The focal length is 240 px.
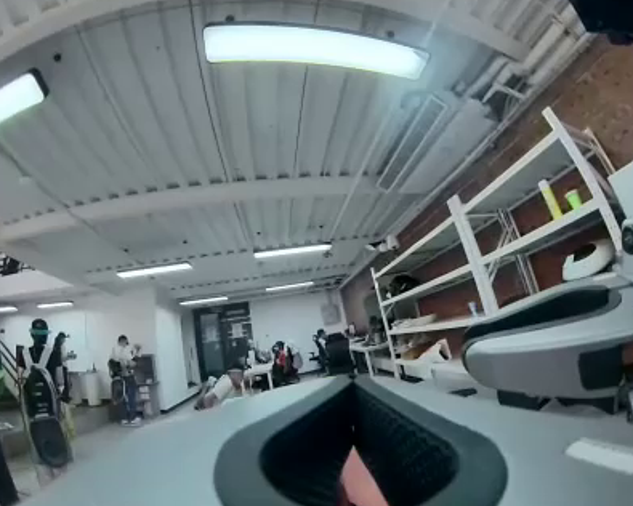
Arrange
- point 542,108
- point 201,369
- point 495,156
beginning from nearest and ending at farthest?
point 542,108
point 495,156
point 201,369

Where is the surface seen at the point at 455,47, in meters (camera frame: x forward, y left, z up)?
(1.305, -0.987, 1.562)

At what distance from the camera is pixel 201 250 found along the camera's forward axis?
411.5cm

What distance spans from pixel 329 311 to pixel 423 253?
390.5 cm

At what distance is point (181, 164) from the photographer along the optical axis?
2174mm

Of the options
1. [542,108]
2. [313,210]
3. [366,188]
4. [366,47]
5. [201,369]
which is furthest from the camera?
[201,369]

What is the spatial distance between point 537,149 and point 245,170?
246.9 centimetres

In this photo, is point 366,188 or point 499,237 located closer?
point 499,237

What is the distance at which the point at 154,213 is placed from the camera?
9.210 feet

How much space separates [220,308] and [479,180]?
5.879 metres

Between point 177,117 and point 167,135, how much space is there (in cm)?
22.0

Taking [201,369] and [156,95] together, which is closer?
[156,95]

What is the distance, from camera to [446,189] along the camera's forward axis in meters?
2.628

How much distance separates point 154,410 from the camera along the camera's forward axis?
4.010 m

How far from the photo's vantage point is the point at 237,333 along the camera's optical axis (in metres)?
5.648

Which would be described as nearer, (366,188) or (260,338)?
(366,188)

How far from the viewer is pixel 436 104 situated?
5.175ft

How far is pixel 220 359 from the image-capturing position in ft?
17.739

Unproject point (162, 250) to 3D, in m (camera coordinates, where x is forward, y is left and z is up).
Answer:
(3.817, 2.598, 0.048)

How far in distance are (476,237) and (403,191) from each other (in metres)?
0.986

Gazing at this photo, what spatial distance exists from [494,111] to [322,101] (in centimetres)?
145.8

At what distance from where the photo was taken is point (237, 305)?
5895mm

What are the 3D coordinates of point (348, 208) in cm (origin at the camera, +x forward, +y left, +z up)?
(361.3, -47.8, 67.2)
